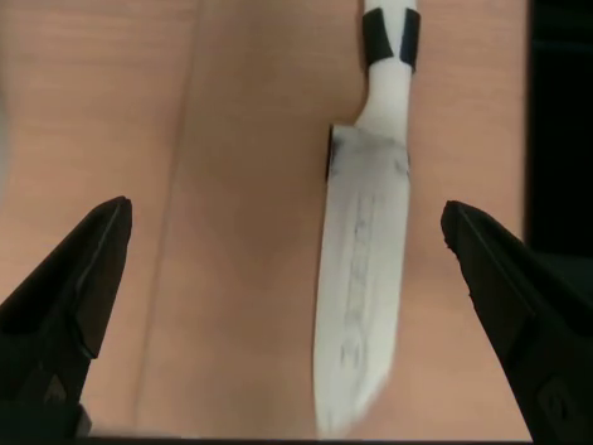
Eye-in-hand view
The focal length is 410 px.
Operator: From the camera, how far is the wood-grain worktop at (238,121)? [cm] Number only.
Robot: 25.0
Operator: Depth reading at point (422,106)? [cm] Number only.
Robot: 25.8
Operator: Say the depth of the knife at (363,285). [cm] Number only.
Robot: 22.0
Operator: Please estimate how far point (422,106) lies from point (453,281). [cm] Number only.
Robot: 10.6
